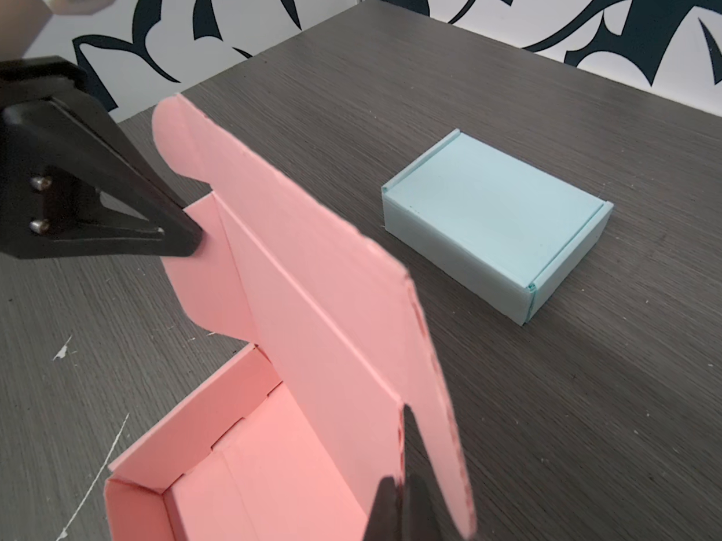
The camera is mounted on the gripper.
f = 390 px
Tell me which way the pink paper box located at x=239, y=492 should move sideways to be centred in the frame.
Right.
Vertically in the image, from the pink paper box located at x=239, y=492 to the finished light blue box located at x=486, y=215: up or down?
Up.
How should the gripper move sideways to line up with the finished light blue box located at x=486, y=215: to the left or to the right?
Right.
